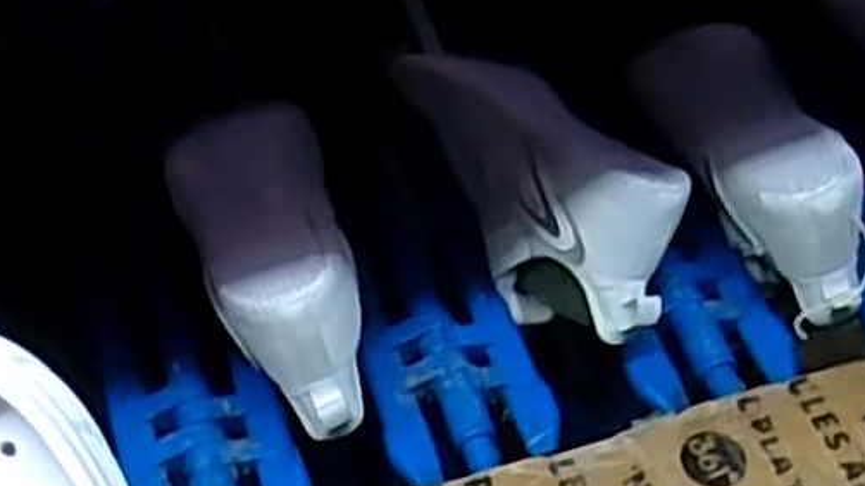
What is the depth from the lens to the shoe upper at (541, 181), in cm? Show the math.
Edges: (472, 58), (614, 344)
Actual span across the view ≈ 18.0 cm
Span in the image = √((614 − 472)² + (344 − 58)²) = 319 px
Focal length ≈ 1230 px
Distance = focal length × actual span / span in the image = 1230 × 18.0 / 319 = 69.4 cm
